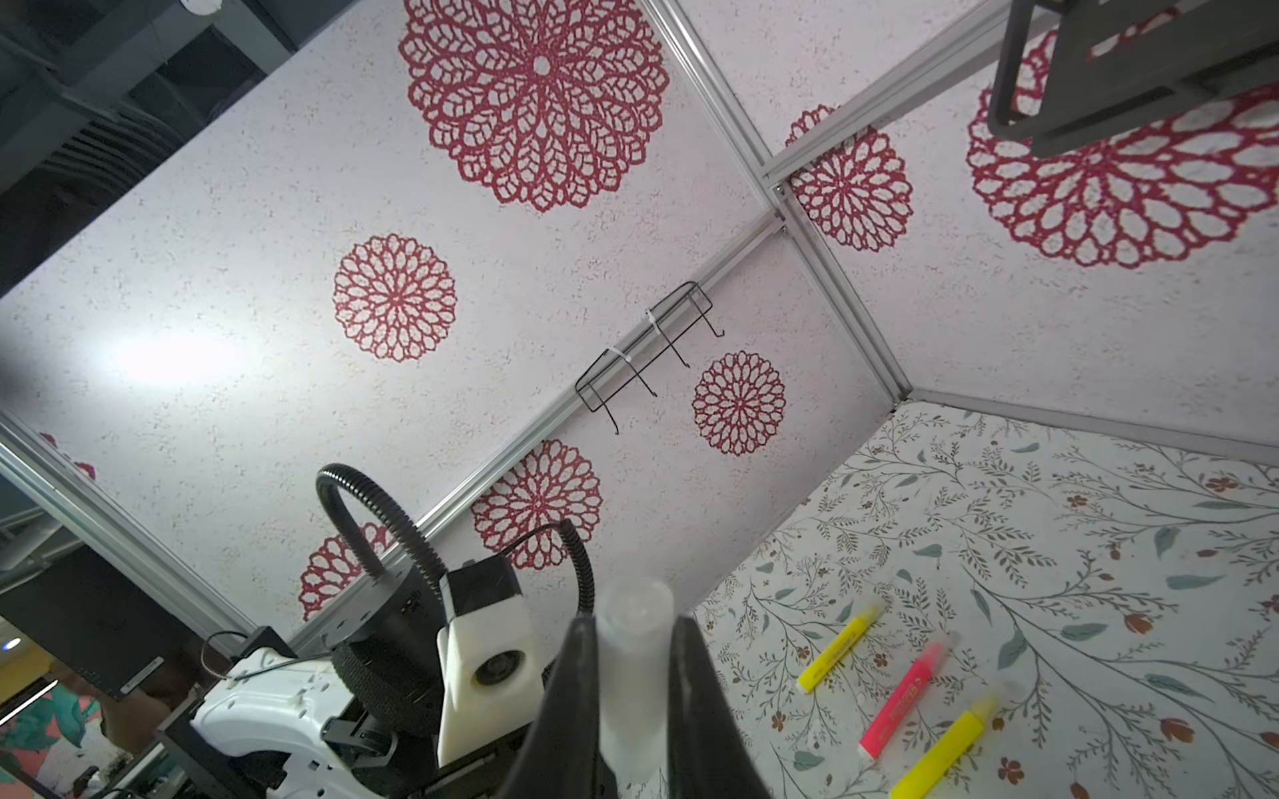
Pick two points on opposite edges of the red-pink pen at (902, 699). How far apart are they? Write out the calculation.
Actual span ≈ 13.4 cm
Opposite edges: (864, 755), (949, 633)
Span in pixels = √((949 - 864)² + (755 - 633)²) = 149 px
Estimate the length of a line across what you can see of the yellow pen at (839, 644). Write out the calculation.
Actual span ≈ 12.8 cm
Opposite edges: (802, 689), (879, 599)
Span in pixels = √((879 - 802)² + (689 - 599)²) = 118 px
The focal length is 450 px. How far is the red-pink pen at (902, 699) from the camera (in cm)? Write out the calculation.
Distance = focal length × actual span / span in pixels = 450 × 13.4 / 149 = 40.5 cm
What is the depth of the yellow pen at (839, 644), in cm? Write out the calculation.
Distance = focal length × actual span / span in pixels = 450 × 12.8 / 118 = 48.8 cm
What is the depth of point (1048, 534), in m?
0.446
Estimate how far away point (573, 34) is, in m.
0.661
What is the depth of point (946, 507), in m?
0.546
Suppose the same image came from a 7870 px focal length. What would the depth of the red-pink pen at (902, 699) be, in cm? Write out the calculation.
Distance = focal length × actual span / span in pixels = 7870 × 13.4 / 149 = 707.8 cm
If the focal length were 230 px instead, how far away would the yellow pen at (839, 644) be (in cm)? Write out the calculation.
Distance = focal length × actual span / span in pixels = 230 × 12.8 / 118 = 24.9 cm
